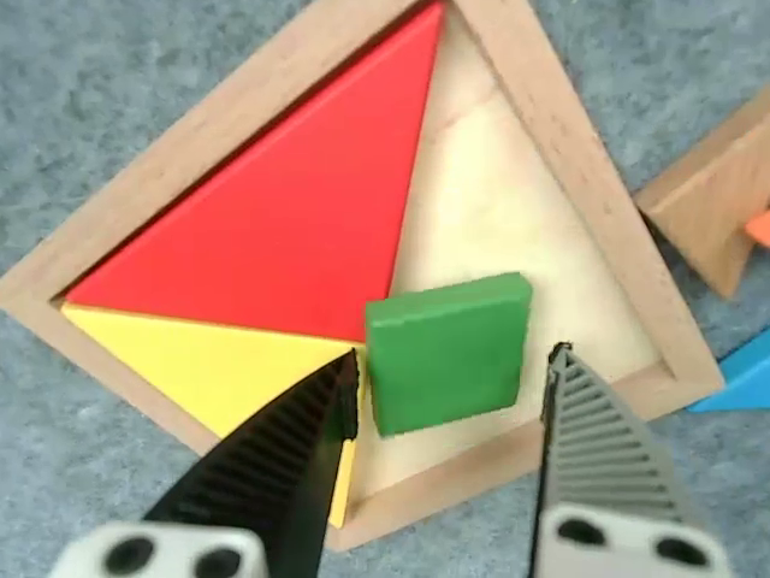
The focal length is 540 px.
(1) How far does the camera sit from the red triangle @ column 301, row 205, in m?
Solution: about 0.105 meters
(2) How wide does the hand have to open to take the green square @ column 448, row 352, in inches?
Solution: about 1.4 inches
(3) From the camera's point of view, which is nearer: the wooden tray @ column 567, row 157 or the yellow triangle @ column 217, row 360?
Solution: the wooden tray
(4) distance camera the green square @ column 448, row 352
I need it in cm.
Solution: about 11.9 centimeters
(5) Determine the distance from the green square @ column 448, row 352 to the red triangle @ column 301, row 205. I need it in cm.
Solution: about 4.5 centimeters
